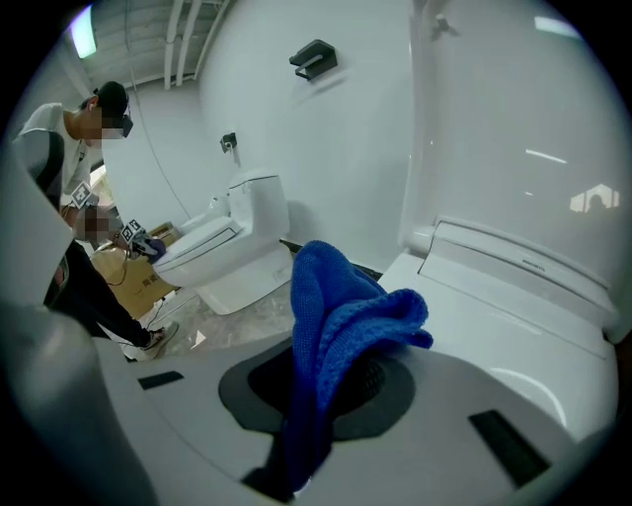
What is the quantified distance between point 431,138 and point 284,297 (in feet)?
2.844

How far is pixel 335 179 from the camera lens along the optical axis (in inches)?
25.41

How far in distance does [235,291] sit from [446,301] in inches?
34.41

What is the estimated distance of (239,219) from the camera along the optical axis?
797mm

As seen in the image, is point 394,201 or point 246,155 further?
point 246,155

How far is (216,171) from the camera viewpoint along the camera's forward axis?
1714 mm

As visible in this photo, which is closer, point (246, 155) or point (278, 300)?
point (278, 300)

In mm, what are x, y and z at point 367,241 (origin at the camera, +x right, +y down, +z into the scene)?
(231, -63, 683)

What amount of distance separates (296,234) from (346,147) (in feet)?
2.233

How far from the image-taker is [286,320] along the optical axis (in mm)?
697

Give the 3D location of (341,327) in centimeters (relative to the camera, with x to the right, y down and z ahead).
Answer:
(1.2, 3.9, 7.5)

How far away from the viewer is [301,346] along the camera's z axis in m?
0.074

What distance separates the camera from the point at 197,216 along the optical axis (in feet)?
4.920

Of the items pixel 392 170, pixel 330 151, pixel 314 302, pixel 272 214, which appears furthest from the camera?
pixel 272 214

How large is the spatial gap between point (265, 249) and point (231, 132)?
130.0cm

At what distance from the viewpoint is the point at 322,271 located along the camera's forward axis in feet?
0.303

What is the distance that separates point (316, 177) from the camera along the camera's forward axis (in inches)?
28.17
